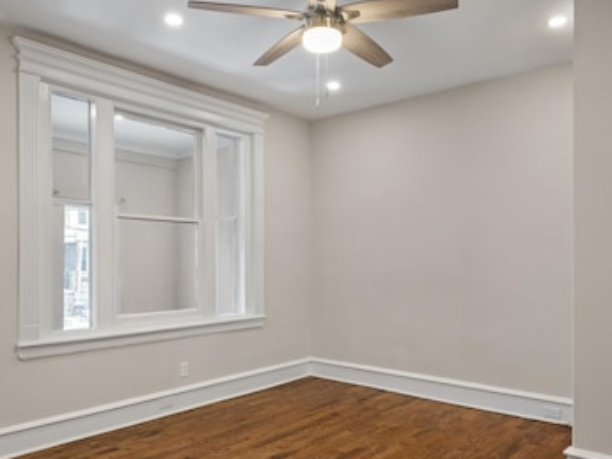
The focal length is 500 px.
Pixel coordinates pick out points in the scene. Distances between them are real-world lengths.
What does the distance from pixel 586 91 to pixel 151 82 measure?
3.12 meters

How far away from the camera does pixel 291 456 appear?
126 inches

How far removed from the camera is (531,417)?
3979 millimetres

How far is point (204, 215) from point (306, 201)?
1.33 m

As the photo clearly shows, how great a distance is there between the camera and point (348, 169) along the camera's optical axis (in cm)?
532

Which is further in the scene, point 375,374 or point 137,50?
point 375,374

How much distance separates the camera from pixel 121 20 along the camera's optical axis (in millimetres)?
3328

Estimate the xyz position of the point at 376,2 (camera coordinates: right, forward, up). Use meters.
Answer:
(0.33, 2.44, 1.06)

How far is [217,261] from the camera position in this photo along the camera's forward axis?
15.8 ft

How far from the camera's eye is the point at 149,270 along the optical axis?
485cm

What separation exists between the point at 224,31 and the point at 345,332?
10.4 feet

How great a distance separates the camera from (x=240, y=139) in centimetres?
509

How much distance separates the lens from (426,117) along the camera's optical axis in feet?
15.6

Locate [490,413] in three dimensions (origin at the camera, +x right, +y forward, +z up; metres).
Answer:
(1.53, 4.12, -1.55)

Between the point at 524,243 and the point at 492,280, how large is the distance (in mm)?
409

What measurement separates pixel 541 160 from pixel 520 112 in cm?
44

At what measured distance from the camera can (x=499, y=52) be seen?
3.81 meters

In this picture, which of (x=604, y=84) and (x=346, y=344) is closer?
(x=604, y=84)

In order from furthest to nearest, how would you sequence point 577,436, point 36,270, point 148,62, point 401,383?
point 401,383
point 148,62
point 36,270
point 577,436

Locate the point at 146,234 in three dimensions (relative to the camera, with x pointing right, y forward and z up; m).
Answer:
(-1.52, 4.79, -0.06)

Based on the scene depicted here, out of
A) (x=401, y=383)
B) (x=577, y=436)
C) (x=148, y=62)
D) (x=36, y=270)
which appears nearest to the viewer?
(x=577, y=436)

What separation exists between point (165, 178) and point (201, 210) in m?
0.75

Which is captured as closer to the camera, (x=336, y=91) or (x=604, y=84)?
(x=604, y=84)
